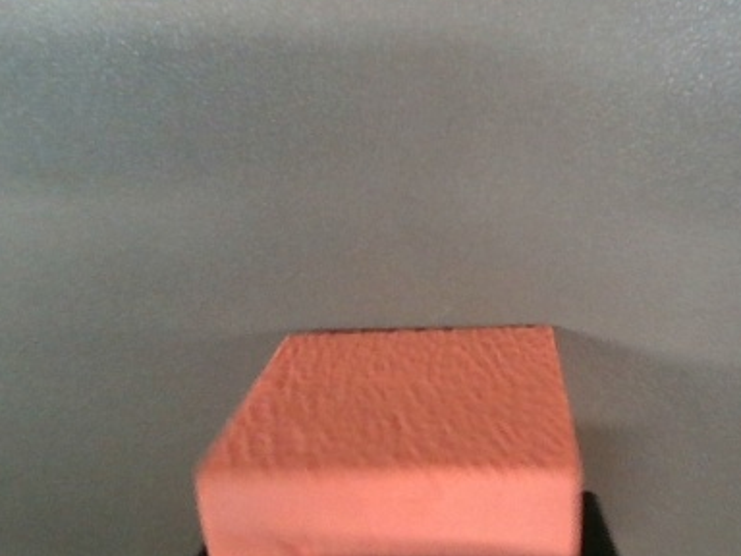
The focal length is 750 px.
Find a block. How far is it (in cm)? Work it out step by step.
Pixel: (390, 481)
Opposite edges: (201, 519), (577, 519)
Apparent size = 577 - 201 = 376 px
True size ~ 6.0 cm
Depth = focal length * true size / apparent size = 750 * 6.0 / 376 = 12.0 cm
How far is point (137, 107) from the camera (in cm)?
16.4
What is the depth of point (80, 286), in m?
0.175
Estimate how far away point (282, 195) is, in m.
0.168
